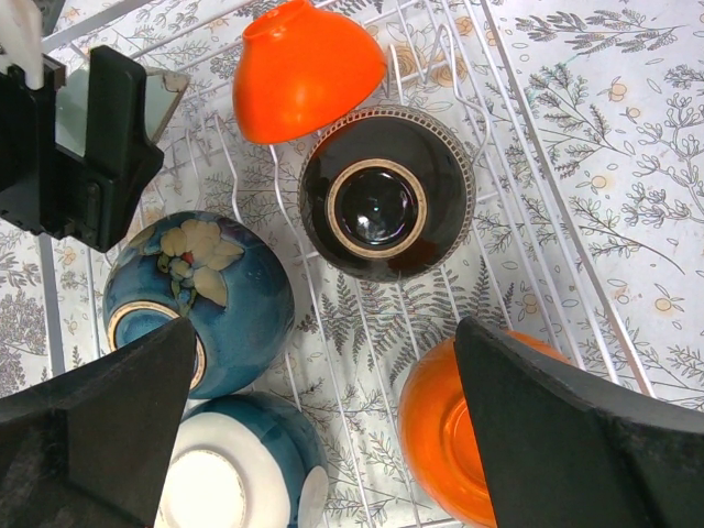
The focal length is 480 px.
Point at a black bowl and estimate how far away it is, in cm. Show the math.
Position in the image: (388, 178)
Edge pixels: (386, 106), (386, 281)
Size in pixels = 281 - 106 = 175 px
Real size ≈ 9.9 cm
Distance = focal length × real size / size in pixels = 480 × 9.9 / 175 = 27.2 cm
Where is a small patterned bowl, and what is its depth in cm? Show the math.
Position in the image: (197, 270)
Edge pixels: (122, 253), (279, 350)
Size in pixels = √((279 - 122)² + (350 - 253)²) = 185 px
Real size ≈ 10.9 cm
Distance = focal length × real size / size in pixels = 480 × 10.9 / 185 = 28.3 cm
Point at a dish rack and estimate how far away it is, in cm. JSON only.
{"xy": [576, 312], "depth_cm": 31.2}
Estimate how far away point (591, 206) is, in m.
0.322
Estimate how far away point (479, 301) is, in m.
0.330
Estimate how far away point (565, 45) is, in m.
0.347
